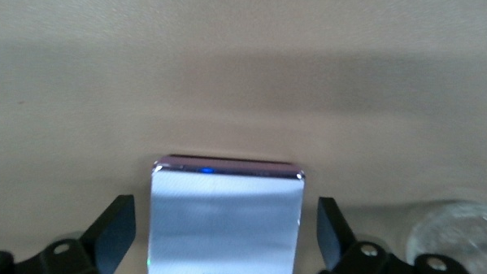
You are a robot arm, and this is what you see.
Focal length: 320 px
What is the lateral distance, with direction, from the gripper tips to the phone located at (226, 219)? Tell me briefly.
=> Approximately 0.1 centimeters to the left.
